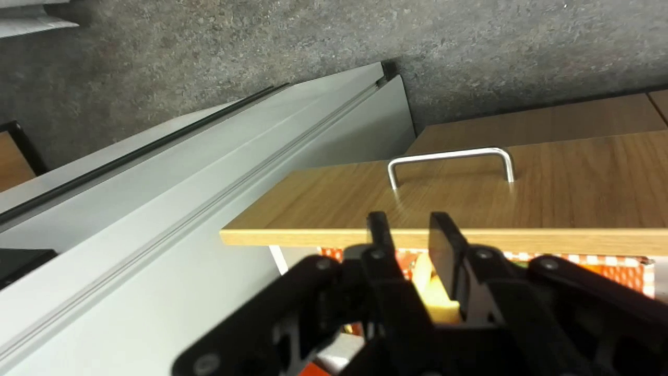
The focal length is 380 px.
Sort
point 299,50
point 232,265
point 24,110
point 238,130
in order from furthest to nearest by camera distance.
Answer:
point 24,110 > point 299,50 > point 238,130 > point 232,265

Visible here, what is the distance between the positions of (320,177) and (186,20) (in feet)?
4.01

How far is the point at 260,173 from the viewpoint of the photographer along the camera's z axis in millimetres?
572

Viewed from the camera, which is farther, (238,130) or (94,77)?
(94,77)

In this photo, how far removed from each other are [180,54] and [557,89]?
128.2cm

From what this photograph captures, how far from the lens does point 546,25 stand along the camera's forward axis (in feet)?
2.88

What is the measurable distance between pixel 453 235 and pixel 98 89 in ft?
6.79

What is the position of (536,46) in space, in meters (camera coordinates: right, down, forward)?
(0.475, -0.338, 0.908)

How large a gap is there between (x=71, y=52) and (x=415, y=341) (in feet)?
7.15

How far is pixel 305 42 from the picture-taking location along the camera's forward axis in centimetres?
119.4

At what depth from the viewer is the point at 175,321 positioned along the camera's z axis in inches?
17.17

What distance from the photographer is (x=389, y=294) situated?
0.323 ft

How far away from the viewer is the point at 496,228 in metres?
0.25

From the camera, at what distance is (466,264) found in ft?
0.41

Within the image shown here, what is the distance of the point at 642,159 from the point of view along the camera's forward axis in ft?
0.91

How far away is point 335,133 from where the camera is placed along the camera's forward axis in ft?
2.48

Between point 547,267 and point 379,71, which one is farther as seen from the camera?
point 379,71

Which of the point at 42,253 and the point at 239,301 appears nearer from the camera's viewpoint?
the point at 42,253

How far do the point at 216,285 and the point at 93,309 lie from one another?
0.15 metres

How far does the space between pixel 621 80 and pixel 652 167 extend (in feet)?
2.52

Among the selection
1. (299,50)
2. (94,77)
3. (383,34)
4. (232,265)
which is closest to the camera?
(232,265)

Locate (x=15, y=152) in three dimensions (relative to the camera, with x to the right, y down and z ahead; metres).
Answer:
(-1.706, -0.192, 2.047)

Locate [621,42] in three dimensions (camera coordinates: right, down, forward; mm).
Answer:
(619, -317, 831)
